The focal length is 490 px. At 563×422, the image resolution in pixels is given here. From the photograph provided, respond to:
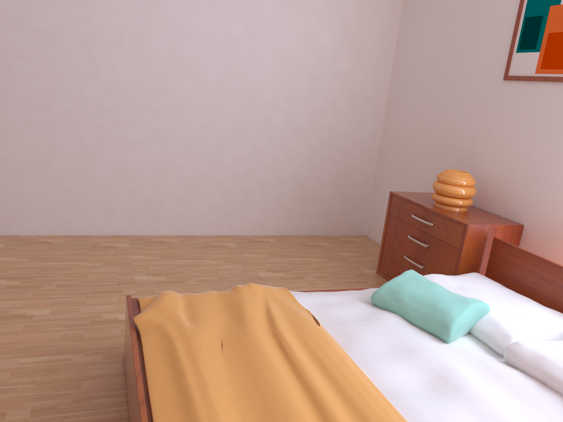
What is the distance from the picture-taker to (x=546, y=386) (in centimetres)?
174

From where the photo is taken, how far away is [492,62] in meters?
3.11

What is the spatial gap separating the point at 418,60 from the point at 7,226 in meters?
3.33

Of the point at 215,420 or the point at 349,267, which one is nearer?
the point at 215,420

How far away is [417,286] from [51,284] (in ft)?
6.66

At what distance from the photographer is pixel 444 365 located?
178cm

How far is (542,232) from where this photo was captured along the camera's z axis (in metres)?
2.75

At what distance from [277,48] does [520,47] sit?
1736mm

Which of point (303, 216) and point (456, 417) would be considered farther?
point (303, 216)

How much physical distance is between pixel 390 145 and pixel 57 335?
298 centimetres

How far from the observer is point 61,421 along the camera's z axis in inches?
68.8

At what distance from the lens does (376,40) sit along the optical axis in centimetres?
407

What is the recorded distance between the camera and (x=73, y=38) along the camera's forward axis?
331 centimetres

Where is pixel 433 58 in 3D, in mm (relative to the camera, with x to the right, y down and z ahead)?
(1144, -1148, 3670)

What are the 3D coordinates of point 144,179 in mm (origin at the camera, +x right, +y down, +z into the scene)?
(-1045, -242, 3730)

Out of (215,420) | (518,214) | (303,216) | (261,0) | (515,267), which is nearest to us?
(215,420)

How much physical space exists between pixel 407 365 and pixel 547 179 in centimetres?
157

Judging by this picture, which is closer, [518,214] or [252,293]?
[252,293]

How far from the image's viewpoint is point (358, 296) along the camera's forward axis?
7.66ft

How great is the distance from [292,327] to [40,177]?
2.45 metres

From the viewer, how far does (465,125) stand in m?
3.33

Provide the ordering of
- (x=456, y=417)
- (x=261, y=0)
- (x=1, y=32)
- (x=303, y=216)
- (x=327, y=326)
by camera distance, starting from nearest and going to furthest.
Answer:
1. (x=456, y=417)
2. (x=327, y=326)
3. (x=1, y=32)
4. (x=261, y=0)
5. (x=303, y=216)

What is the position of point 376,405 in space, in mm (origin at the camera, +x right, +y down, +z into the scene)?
(286, 588, 1470)
